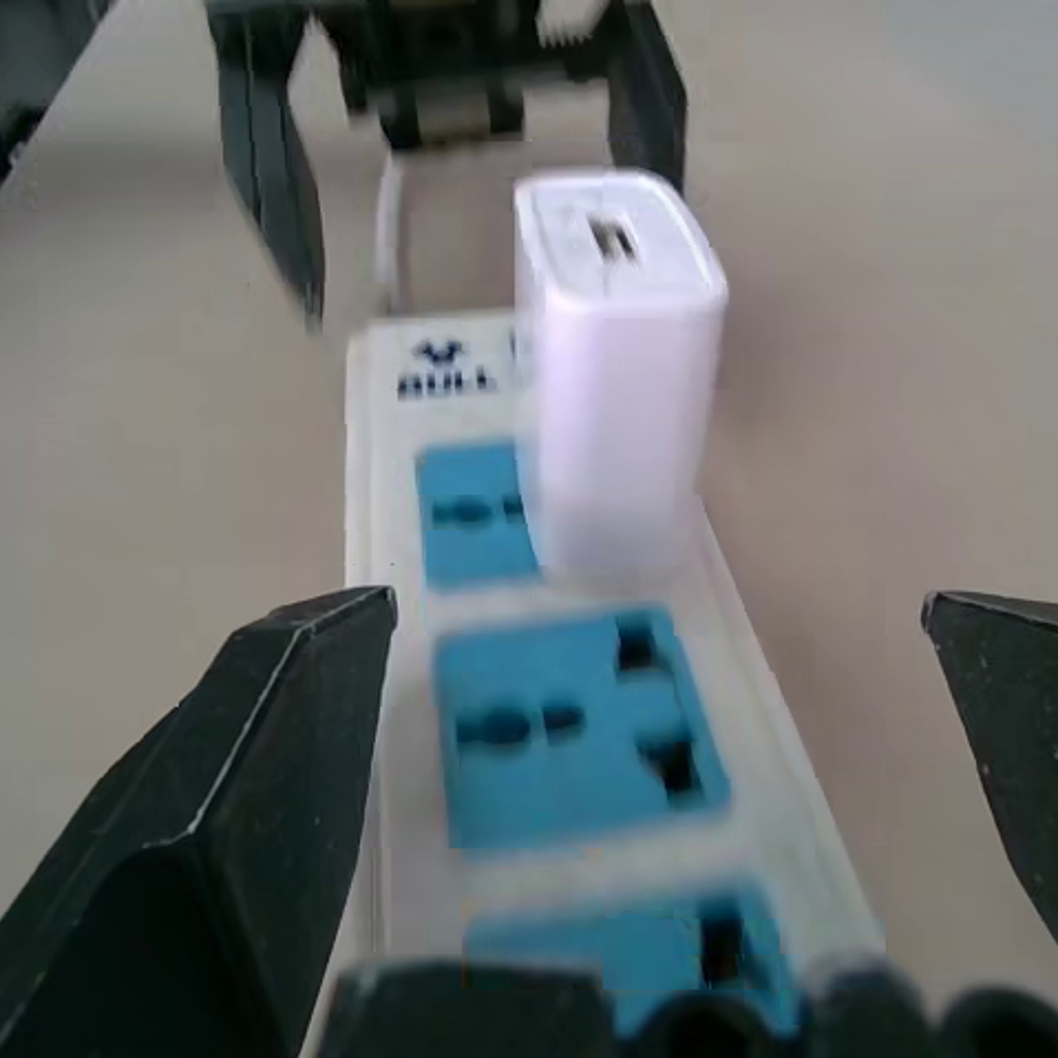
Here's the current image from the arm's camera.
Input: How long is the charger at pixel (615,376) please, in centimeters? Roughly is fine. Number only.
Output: 6
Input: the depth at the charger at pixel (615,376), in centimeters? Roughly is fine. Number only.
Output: 11
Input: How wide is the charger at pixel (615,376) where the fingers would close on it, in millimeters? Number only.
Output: 25
